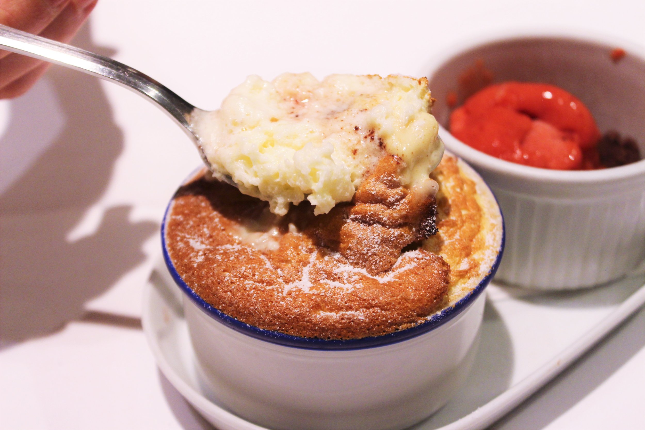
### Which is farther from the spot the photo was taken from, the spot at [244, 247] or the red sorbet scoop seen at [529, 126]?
That's the red sorbet scoop seen at [529, 126].

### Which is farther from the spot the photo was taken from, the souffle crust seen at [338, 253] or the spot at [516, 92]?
That's the spot at [516, 92].

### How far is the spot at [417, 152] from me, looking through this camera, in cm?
It's roughly 20.0 cm from the lens.

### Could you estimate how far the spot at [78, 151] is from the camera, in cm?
Roughly 32.8 cm from the viewpoint.

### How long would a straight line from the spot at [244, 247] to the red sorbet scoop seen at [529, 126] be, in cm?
11.9 cm or so.

